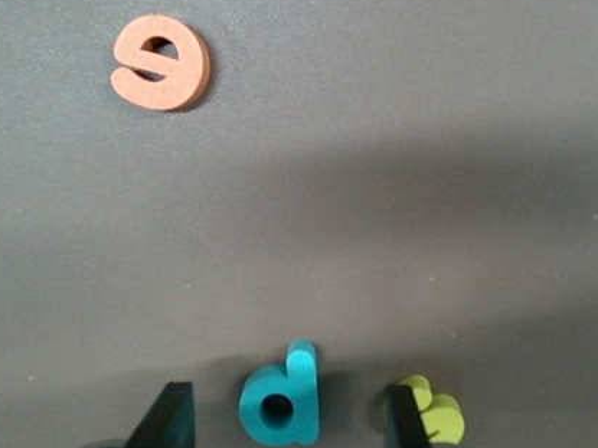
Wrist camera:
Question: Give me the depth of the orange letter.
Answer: 152 millimetres.

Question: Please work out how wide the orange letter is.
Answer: 27 millimetres.

